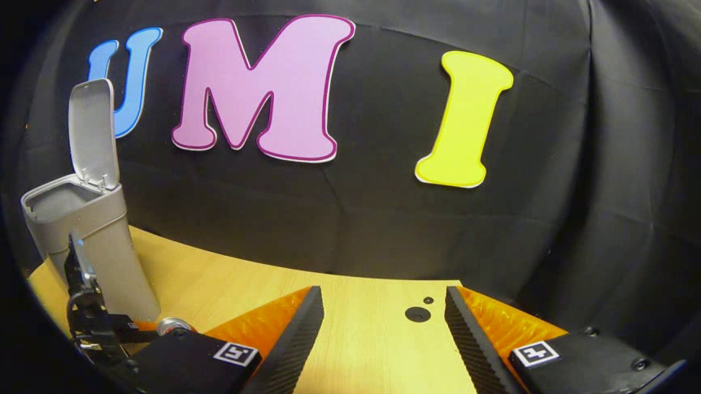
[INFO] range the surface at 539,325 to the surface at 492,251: 593 millimeters
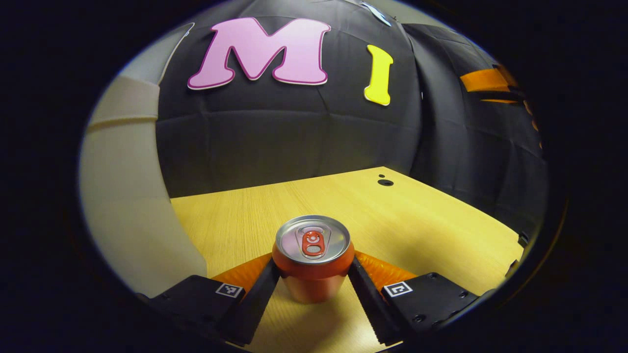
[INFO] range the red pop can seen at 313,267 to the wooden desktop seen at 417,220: 358 millimeters
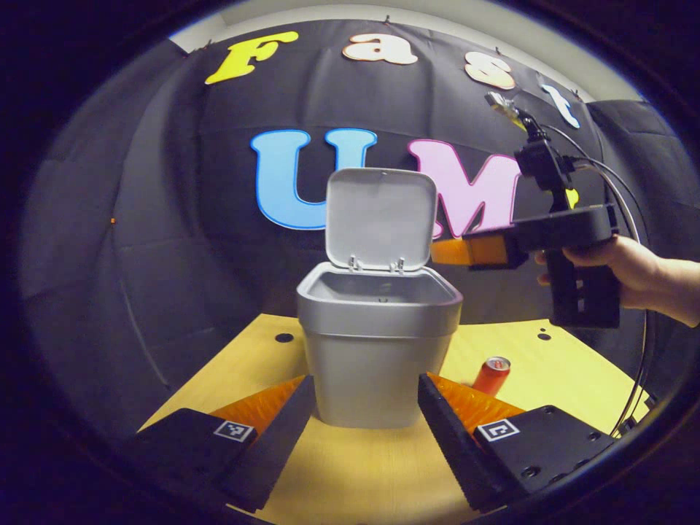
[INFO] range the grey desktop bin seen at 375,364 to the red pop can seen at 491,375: 276 millimeters
